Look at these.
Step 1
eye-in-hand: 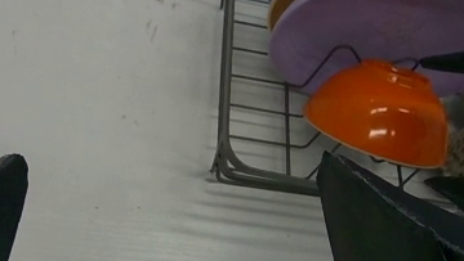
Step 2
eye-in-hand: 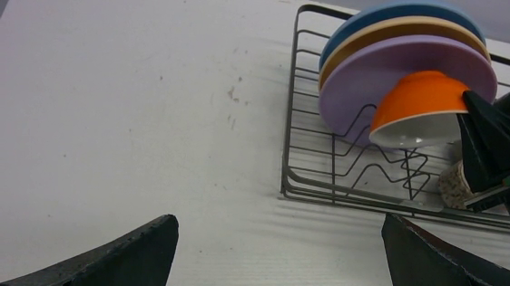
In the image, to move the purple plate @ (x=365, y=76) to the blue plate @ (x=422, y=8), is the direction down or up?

up

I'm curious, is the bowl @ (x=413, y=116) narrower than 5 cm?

no

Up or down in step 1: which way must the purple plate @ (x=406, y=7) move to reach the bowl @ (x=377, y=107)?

down

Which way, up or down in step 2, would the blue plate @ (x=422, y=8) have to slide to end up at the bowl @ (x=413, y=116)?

down

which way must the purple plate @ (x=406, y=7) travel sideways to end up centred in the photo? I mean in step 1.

left

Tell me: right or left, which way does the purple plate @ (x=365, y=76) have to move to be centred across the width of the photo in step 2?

left

